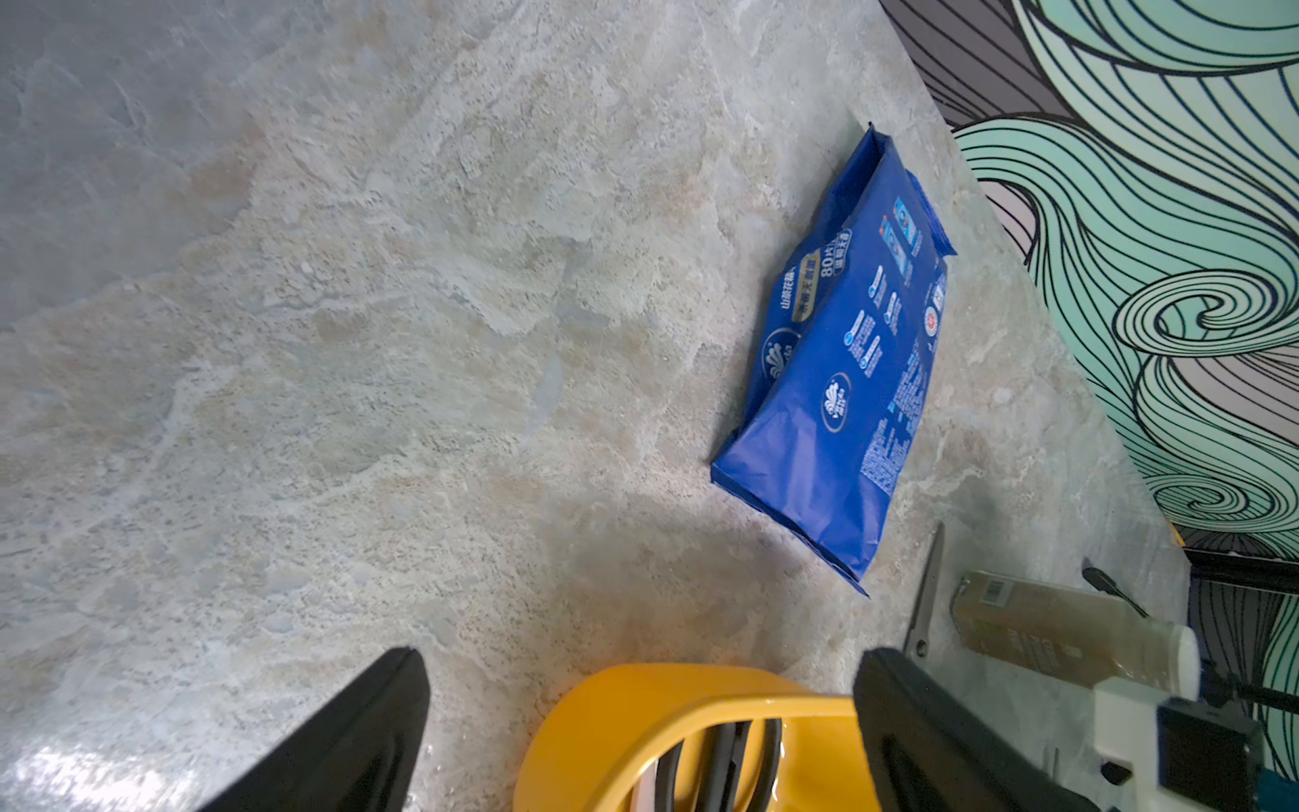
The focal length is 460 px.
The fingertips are 90 millimetres off the table.
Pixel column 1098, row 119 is 64 millimetres above the table.
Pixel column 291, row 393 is 0 millimetres above the table.
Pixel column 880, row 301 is 39 millimetres above the table.
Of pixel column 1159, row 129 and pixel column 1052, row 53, pixel column 1052, row 53 is lower.
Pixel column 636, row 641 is 0 millimetres above the table.
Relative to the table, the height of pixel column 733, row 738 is 15 millimetres.
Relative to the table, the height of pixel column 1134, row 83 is 86 millimetres.
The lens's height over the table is 175 millimetres.
